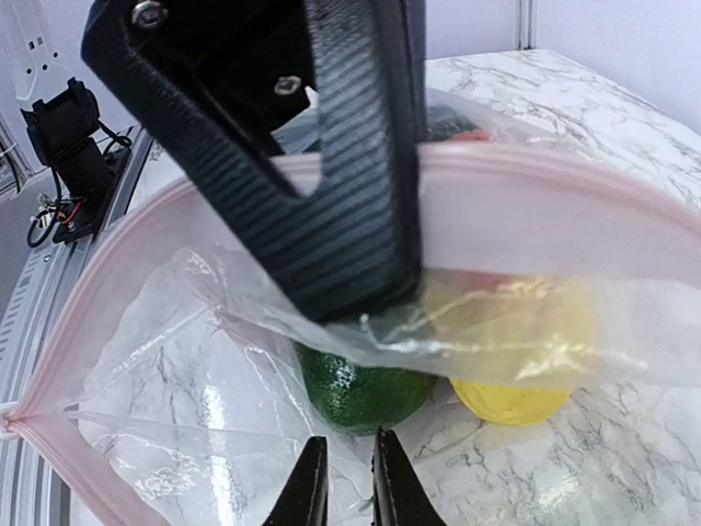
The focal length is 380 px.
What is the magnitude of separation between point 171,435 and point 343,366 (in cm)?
11.9

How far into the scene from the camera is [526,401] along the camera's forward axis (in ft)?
0.456

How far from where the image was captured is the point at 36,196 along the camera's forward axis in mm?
467

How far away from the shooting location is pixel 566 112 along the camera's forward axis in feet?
1.233

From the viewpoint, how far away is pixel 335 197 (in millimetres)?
44

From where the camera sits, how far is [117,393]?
0.209 meters

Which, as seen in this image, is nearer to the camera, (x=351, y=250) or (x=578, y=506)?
(x=351, y=250)

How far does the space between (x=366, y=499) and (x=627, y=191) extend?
0.554ft

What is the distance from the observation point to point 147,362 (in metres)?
0.225

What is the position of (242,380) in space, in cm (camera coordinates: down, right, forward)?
(7.0, -5.8, 20.7)

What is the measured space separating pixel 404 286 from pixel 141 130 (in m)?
0.645

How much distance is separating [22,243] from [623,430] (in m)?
0.622

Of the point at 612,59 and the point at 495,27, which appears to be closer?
the point at 612,59

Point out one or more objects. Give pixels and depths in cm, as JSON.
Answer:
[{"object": "zip-top bag", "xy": [165, 362], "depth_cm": 22.4}]

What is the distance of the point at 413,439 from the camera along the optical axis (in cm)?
17.0

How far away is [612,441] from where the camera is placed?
0.143 meters

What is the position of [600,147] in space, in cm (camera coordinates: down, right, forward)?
(-11.7, 26.9, 31.7)
